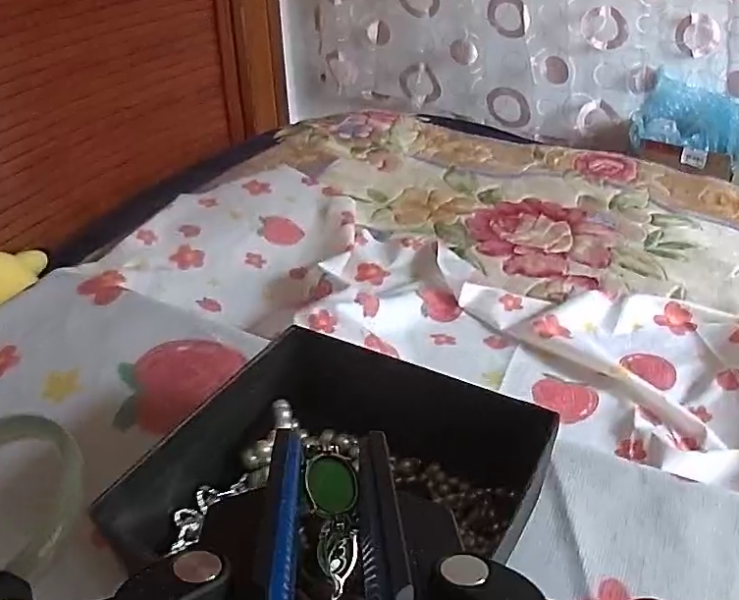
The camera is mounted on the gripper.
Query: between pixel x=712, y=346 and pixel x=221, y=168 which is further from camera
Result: pixel x=221, y=168
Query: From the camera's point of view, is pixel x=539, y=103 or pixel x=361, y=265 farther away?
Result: pixel x=539, y=103
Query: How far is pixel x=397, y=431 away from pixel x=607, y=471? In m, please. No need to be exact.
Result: 0.10
